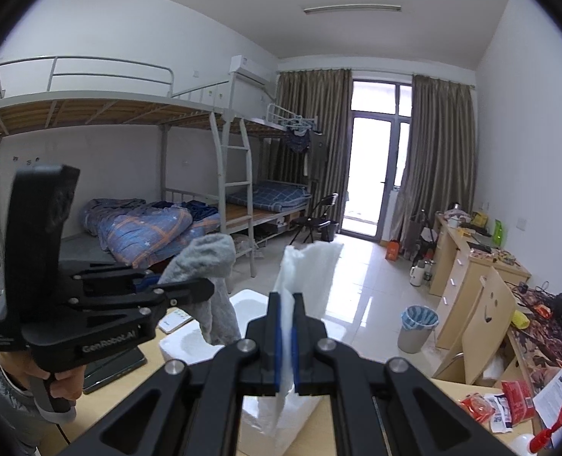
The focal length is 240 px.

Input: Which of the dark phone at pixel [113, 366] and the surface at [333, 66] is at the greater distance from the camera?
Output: surface at [333, 66]
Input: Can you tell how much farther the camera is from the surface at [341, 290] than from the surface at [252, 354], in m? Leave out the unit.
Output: 2.00
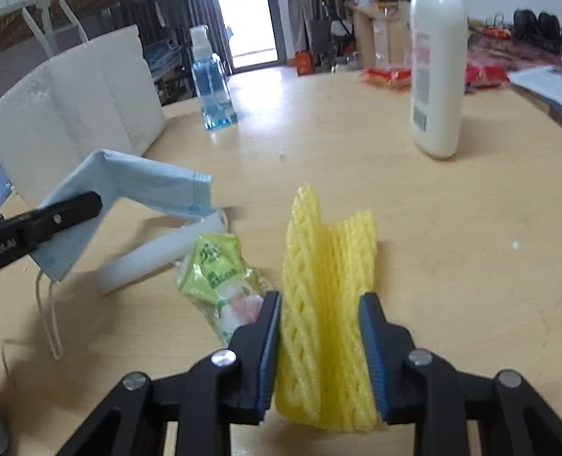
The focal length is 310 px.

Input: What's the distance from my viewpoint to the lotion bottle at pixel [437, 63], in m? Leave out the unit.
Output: 0.17
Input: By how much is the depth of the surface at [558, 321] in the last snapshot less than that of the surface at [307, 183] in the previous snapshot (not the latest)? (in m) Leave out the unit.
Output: 3.51
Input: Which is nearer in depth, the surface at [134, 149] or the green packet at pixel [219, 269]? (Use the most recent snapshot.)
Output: green packet at pixel [219, 269]
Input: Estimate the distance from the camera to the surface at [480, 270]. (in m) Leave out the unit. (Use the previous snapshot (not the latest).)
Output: 1.03
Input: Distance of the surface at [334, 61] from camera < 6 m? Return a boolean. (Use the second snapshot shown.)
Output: True
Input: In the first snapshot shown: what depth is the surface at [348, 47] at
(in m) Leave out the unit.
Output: 2.69
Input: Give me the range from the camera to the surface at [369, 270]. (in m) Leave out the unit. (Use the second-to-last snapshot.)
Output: 2.51
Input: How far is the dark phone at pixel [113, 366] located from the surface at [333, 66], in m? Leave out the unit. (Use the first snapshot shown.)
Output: 4.21
